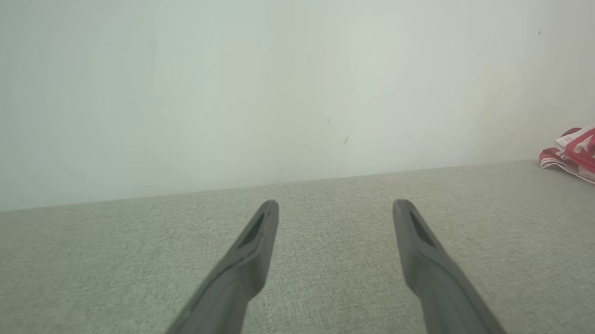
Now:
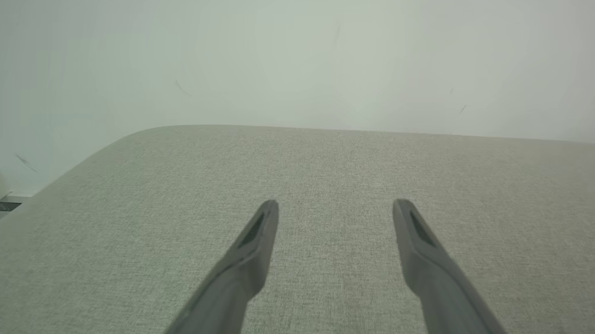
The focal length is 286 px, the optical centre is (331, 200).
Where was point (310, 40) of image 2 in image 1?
[113, 66]
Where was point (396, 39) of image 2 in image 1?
[242, 60]
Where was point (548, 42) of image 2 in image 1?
[419, 58]
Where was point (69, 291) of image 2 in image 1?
out of view
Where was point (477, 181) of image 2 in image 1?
[375, 272]
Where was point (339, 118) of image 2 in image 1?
[186, 170]
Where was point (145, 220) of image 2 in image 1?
out of view
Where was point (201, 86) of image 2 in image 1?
out of view
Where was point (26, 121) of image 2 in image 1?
out of view
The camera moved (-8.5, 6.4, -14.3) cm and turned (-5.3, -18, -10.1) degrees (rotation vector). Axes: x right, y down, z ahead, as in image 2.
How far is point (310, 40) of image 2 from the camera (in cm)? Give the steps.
Match in image 1: (113, 66)
Lens distortion: too large to triangulate
Depth by eye ≈ 54.8 cm
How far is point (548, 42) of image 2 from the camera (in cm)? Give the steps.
Match in image 1: (419, 58)
Lens distortion: too large to triangulate
Depth by eye ≈ 53.6 cm
